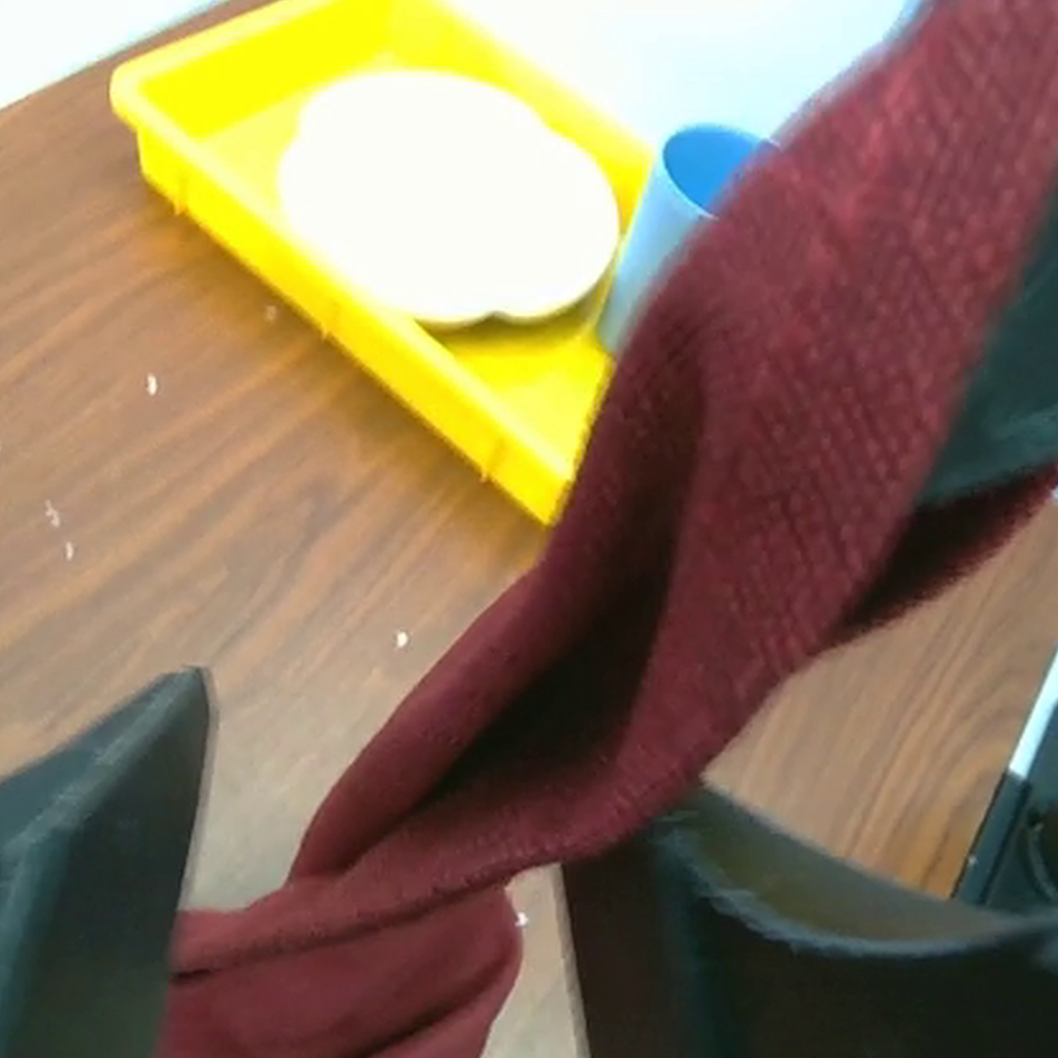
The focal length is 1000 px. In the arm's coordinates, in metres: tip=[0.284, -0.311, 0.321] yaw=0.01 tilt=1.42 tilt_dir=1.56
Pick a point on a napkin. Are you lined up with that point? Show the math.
Napkin: pixel (694, 557)
Spot straight below the gripper: (280, 983)
Error right in the picture ≈ 0.010 m
Error up in the picture ≈ -0.027 m (measured in the arm's xy plane; from this camera angle, the point appears above the landing spot)
Picture right, in the arm's axes = (cos(yaw), sin(yaw)) = (cos(0.01), sin(0.01)) = (1.000, 0.010)
Picture up, in the arm's axes = (-sin(yaw), cos(yaw)) = (-0.010, 1.000)
Move = error right · picture right + error up · picture up = 0.010 · (1.000, 0.010) + (-0.027) · (-0.010, 1.000) = (0.010, -0.027) m
Target = tip + move = (0.284, -0.311) + (0.010, -0.027) = (0.294, -0.338) m
Distance to move = √(0.010² + (-0.027)²) = 0.029 m
Lined up (within 0.02 m)? 0.029 ≥ 0.02, so no
